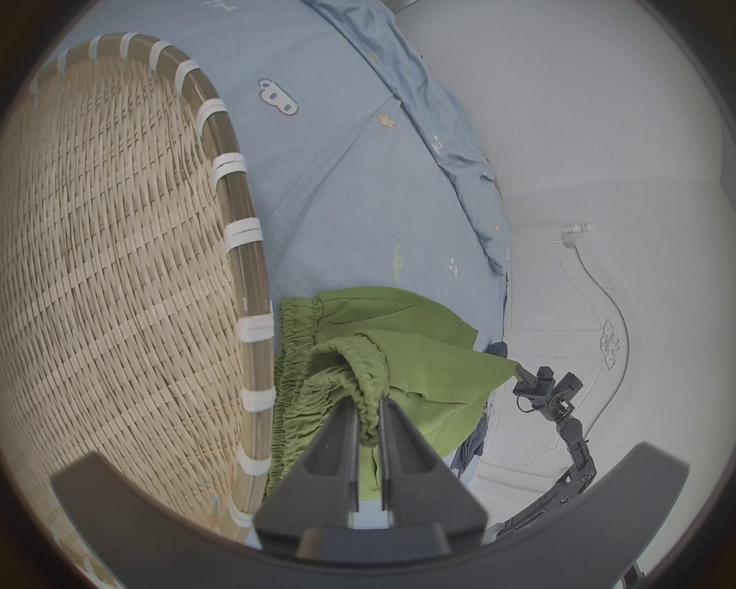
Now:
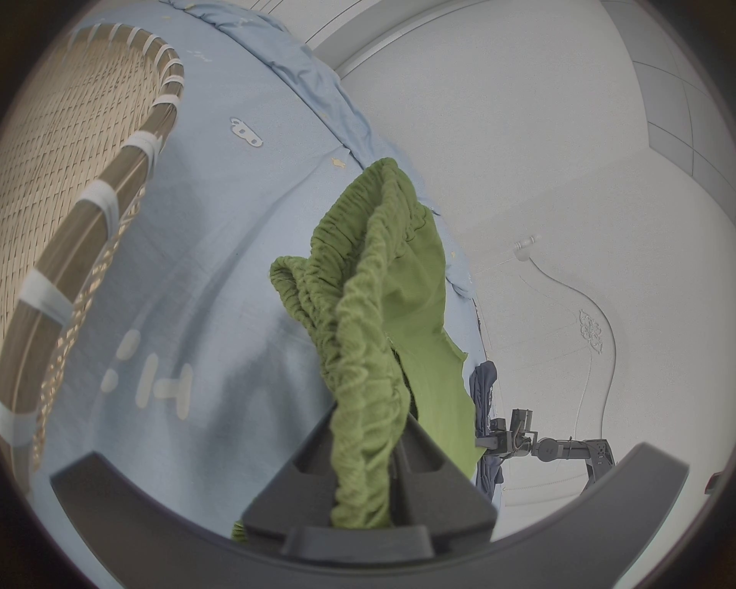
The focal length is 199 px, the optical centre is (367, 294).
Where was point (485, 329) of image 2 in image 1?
[510, 306]
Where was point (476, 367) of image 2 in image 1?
[489, 345]
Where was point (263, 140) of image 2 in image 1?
[298, 104]
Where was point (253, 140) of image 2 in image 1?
[287, 105]
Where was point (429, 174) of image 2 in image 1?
[488, 127]
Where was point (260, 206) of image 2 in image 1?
[295, 197]
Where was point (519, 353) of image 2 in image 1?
[535, 341]
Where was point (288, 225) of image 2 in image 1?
[324, 214]
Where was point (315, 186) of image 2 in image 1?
[357, 157]
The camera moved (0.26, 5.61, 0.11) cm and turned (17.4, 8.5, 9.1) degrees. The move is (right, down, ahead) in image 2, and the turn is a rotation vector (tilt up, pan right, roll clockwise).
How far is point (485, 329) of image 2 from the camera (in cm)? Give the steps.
In image 1: (510, 306)
Lens distortion: too large to triangulate
Depth by eye ≈ 100.7 cm
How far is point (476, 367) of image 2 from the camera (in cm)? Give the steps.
In image 1: (489, 345)
Lens distortion: too large to triangulate
Depth by eye ≈ 63.2 cm
